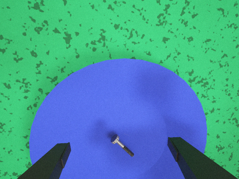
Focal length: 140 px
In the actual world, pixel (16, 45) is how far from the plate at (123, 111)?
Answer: 6.6 inches.
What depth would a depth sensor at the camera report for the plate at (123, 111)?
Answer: 8.1 inches.
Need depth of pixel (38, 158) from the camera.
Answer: 7.4 inches.
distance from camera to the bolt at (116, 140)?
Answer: 7.9 inches.
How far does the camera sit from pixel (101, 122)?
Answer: 8.1 inches.
